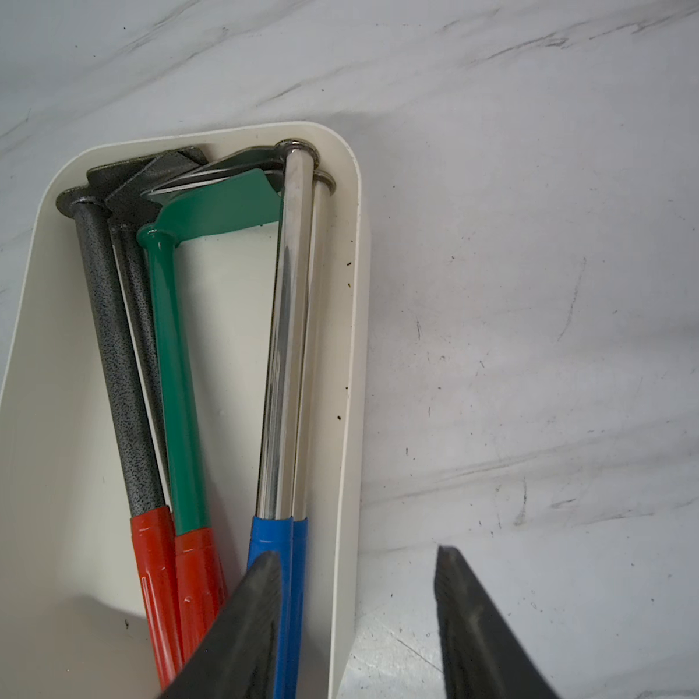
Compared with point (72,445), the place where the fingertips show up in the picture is lower.
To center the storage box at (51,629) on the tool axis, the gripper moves 232 mm to the left and 220 mm down.
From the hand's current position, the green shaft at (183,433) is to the left.
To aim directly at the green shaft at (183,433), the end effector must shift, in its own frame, down.
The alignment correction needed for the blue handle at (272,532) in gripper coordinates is 53 mm to the left and 113 mm down.
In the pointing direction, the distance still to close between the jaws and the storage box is 111 mm.
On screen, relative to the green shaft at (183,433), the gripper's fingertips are lower.
